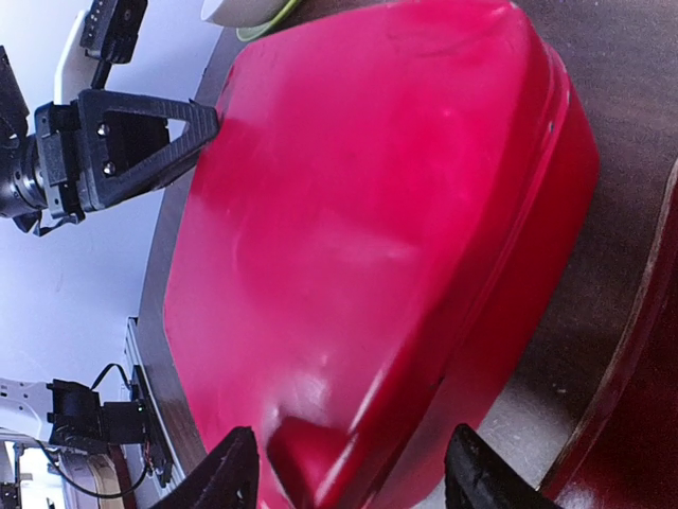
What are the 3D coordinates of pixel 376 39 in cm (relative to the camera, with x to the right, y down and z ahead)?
(0.9, -5.7, 8.5)

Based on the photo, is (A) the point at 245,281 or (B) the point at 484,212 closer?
(B) the point at 484,212

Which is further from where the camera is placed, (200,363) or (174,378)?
(174,378)

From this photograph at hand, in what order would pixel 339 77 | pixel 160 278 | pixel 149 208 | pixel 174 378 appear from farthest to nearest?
1. pixel 149 208
2. pixel 160 278
3. pixel 174 378
4. pixel 339 77

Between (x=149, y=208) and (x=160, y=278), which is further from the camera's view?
(x=149, y=208)

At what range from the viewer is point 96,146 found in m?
0.15

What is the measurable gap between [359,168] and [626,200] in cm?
9.1

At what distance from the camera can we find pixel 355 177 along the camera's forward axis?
0.269 feet

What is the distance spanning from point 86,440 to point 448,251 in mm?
490

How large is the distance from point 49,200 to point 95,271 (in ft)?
1.46

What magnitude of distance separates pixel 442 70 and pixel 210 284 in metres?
0.11

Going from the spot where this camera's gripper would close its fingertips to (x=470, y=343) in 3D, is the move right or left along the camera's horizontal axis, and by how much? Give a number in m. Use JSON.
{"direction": "right", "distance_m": 0.026}

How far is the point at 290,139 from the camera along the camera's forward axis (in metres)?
0.11

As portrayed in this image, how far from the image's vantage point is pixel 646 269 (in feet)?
0.28

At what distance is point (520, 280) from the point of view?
0.08 m

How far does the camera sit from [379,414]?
2.72 inches

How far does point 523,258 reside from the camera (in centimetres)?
7.5

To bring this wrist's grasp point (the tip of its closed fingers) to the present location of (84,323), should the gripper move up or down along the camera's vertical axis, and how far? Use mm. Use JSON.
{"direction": "down", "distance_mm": 74}

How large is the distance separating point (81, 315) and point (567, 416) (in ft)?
2.25

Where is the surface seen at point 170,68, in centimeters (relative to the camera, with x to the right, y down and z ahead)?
(-27.0, -28.5, 46.3)

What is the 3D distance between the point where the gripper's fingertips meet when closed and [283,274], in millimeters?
52

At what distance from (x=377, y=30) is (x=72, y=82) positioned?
0.20 m

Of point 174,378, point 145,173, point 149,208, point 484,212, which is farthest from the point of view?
point 149,208

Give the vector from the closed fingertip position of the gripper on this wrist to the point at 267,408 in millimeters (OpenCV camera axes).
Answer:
(-23, -10, 2)

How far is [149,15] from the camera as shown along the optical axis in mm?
407

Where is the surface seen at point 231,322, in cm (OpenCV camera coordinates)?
(-3.8, 2.4, 11.6)

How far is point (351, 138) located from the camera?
86 millimetres
